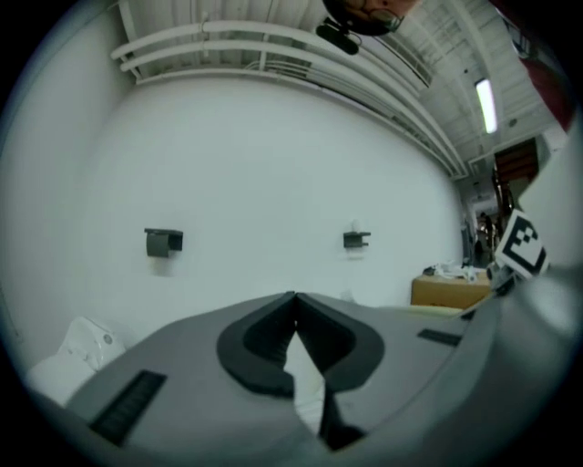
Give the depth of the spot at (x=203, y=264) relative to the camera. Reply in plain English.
The camera sees the spot at (x=203, y=264) at a depth of 62.4 cm.

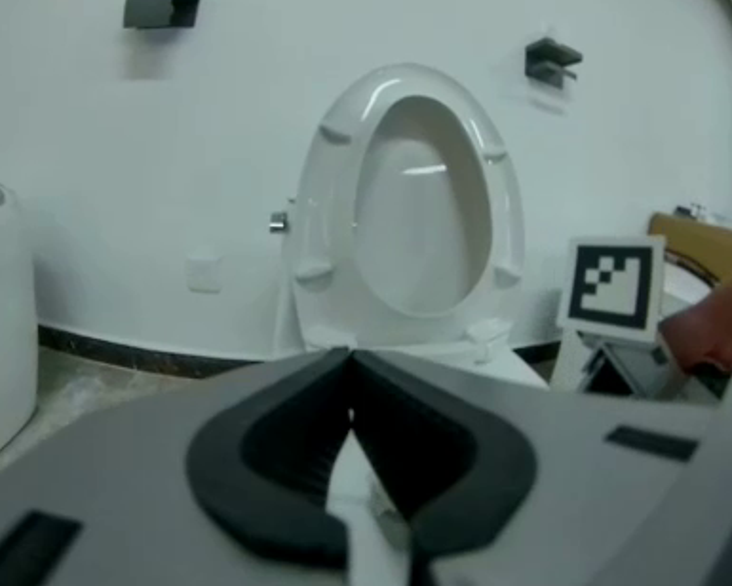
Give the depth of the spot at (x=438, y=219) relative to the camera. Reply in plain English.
The camera sees the spot at (x=438, y=219) at a depth of 43.3 cm.

